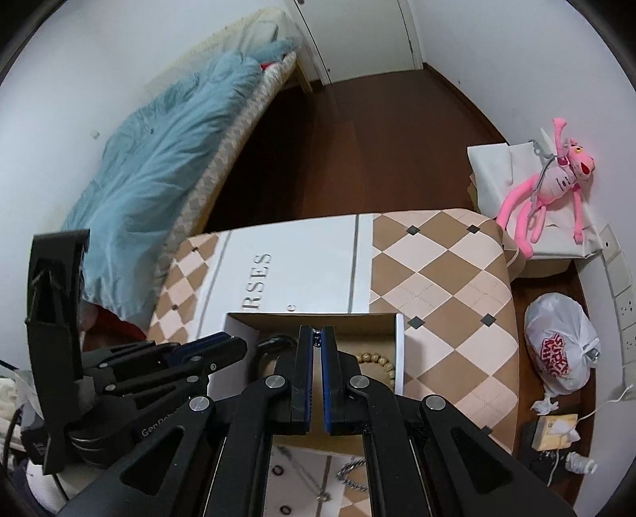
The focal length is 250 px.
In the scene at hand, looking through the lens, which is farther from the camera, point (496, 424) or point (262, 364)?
point (262, 364)

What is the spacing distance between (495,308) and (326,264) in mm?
218

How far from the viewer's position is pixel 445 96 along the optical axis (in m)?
1.174

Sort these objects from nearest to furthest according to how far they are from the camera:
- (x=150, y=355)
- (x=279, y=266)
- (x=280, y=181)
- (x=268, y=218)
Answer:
(x=150, y=355) → (x=279, y=266) → (x=268, y=218) → (x=280, y=181)

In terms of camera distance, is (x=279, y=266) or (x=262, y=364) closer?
(x=262, y=364)

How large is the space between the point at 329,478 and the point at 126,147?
1.992 m

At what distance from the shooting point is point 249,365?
0.273 metres

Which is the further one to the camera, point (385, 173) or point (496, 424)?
point (385, 173)

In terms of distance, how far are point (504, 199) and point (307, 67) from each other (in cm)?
204.1

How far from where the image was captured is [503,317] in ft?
0.685

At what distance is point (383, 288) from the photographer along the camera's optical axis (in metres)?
0.280

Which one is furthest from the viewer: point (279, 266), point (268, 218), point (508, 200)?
point (268, 218)

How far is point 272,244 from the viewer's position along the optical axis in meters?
0.373

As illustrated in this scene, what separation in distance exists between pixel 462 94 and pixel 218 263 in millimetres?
1666

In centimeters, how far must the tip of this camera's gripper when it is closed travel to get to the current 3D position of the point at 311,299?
17.7

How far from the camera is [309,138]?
1.318 m

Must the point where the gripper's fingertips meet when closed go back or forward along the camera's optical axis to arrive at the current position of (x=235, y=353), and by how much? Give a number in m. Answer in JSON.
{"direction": "forward", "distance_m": 0.046}

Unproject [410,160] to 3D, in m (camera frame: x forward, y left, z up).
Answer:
(0.973, -0.428, 0.499)

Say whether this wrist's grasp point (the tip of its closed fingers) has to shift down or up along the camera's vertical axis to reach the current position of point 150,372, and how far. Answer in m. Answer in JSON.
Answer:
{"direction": "down", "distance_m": 0.040}

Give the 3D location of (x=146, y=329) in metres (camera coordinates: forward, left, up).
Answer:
(0.435, 0.373, -0.130)

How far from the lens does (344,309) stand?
0.284 m

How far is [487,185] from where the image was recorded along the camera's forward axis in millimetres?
571

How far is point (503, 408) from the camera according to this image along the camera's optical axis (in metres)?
0.166

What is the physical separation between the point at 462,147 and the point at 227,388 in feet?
4.199

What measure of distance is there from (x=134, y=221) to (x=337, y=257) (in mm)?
434

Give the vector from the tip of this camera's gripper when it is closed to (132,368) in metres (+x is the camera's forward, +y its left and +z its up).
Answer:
(0.001, 0.134, -0.034)

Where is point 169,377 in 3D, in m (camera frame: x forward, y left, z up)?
(0.114, 0.085, -0.062)
